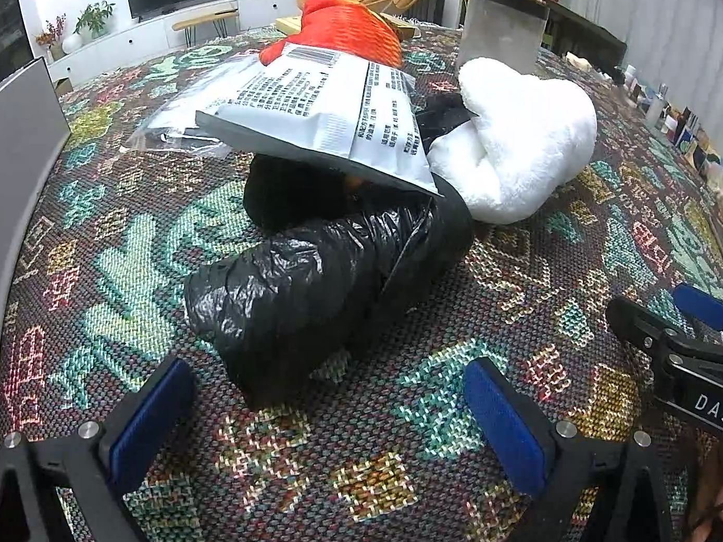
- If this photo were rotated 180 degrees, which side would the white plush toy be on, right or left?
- left
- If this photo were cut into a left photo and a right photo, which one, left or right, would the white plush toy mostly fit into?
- right
